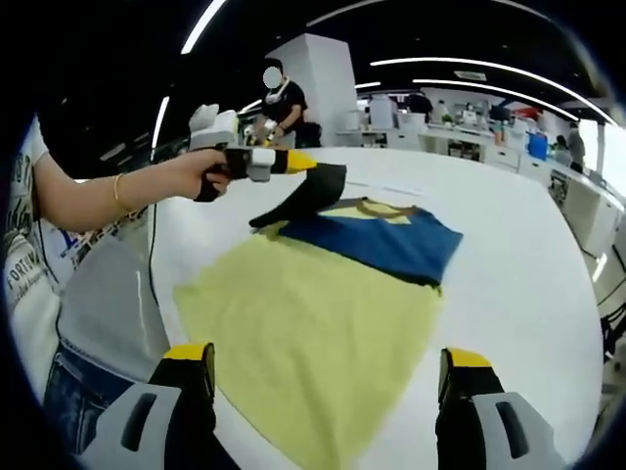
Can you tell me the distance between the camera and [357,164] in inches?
29.42

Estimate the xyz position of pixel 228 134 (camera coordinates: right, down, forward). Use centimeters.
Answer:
(-12.0, -14.7, 21.5)

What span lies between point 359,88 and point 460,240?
5.939 meters

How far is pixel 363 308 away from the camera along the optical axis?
22.3 cm

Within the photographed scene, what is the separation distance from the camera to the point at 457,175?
1.768 ft

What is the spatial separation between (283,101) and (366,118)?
1.468 m

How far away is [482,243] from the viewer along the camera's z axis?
27.1cm

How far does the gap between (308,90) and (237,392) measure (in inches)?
125.35

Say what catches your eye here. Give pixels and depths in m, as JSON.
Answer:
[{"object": "garment", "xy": [313, 313], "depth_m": 0.228}]

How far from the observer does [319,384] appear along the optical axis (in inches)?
6.30

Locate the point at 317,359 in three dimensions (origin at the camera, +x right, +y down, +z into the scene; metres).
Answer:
(-0.005, 0.106, 0.182)

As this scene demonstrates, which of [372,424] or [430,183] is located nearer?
[372,424]

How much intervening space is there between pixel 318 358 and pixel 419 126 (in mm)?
2545

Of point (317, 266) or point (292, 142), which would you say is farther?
point (292, 142)

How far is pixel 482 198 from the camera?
1.299 ft

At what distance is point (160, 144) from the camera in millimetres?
3338

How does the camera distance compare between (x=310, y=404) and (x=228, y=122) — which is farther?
(x=228, y=122)

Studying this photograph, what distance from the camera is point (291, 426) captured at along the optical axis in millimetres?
129
